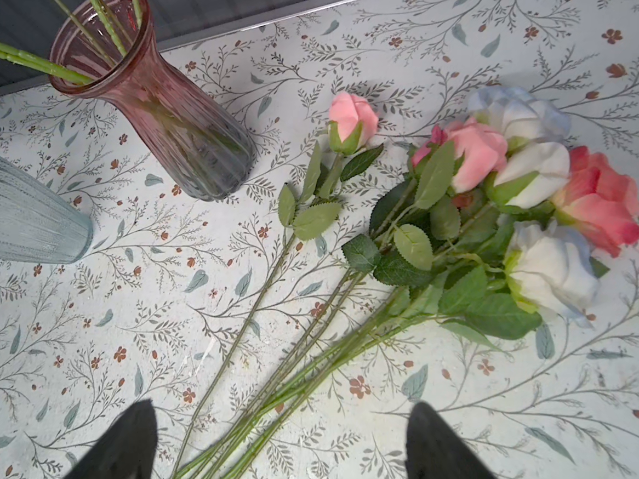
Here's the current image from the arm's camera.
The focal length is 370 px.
[request] Looking at the picture, are the fingertips to the right or to the left of the loose flowers at (416, 244)?
[reply] left
[request] Tell me the move, in the camera's own directions (left/right, up/down, forward/back), that brings the pink bud at (353, 117) to where the loose flowers at (416, 244) is.
[reply] right: 4.2 cm / down: 12.1 cm / back: 6.8 cm
